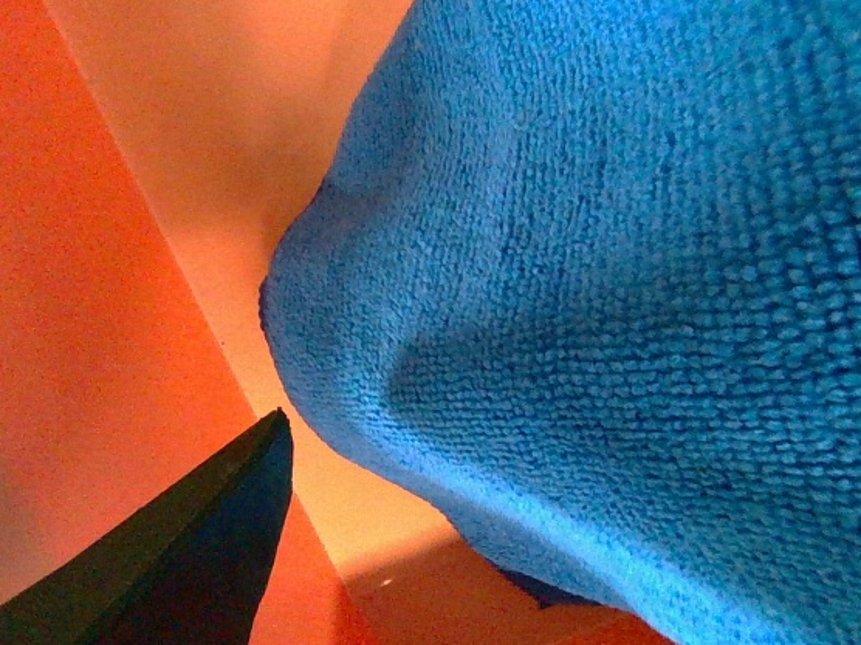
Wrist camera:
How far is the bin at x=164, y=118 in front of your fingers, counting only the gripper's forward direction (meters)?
Close to 0.116 m.

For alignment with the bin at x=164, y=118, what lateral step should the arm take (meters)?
Roughly 0.110 m left for the bin at x=164, y=118.

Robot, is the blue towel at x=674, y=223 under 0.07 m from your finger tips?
yep

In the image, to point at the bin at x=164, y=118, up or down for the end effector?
Shift up, then it points at the bin at x=164, y=118.

